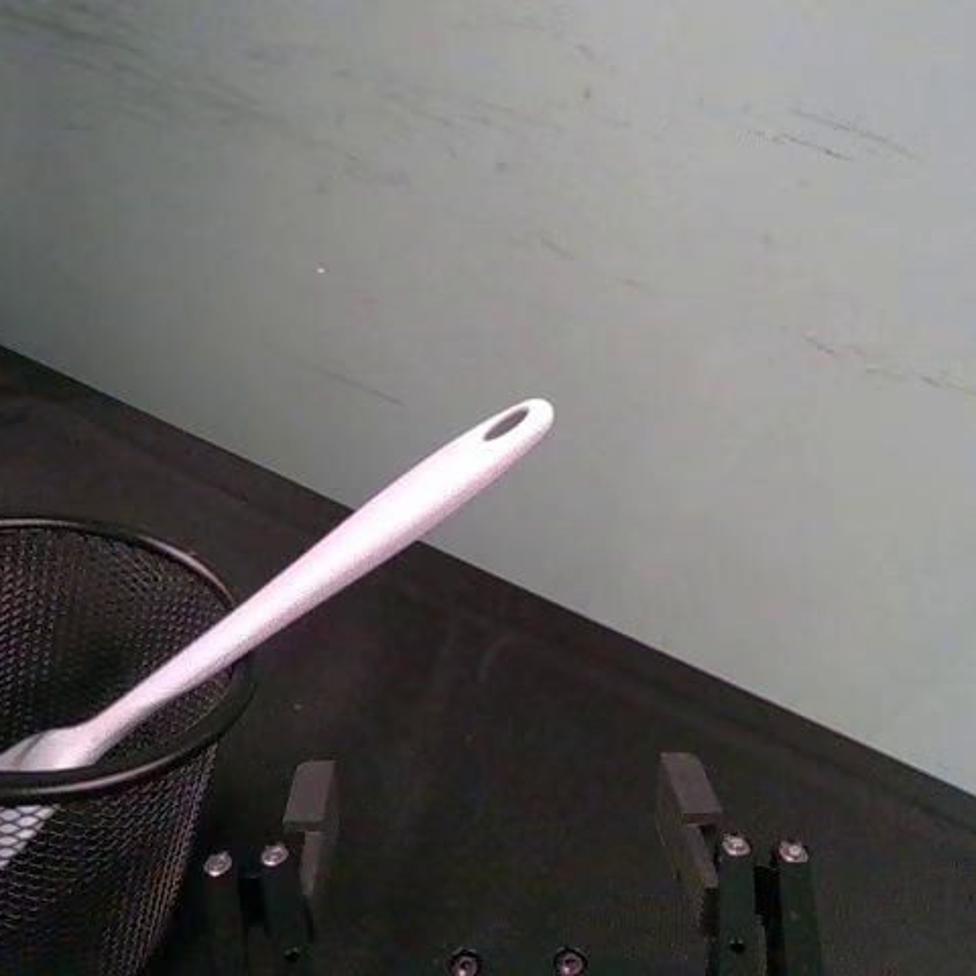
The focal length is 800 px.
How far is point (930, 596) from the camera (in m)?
0.679
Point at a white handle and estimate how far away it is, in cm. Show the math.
Location: (476, 458)
Edge pixels: (101, 738), (547, 404)
Span in the image = √((547 − 101)² + (738 − 404)²) = 557 px
Physical span ≈ 13.0 cm
Distance from the camera = focal length × physical span / span in the image = 800 × 13.0 / 557 = 18.7 cm
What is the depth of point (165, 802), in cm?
16.6
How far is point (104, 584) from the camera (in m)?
0.214
